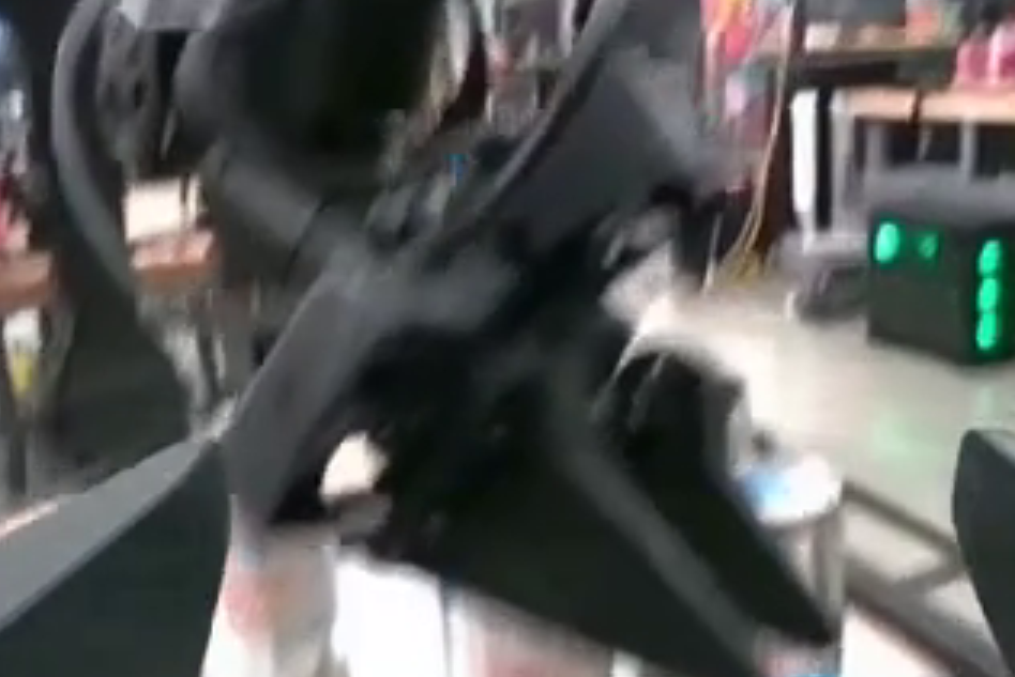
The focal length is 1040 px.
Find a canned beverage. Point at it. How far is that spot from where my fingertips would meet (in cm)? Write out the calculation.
Where the fingertips would meet: pixel (590, 496), depth ≈ 10.9 cm
Canned beverage: pixel (277, 579), depth ≈ 46.6 cm
Ahead = object depth − fingertip depth = 46.6 − 10.9 = 35.7 cm
Right of the fingertips ≈ -10.6 cm
Down from the fingertips ≈ 9.8 cm
Total distance = √(ahead² + right² + down²) = √(35.7² + (-10.6)² + 9.8²) = 38.5 cm
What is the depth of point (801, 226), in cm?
412.1
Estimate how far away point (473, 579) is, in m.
0.21
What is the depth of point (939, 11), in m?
3.66
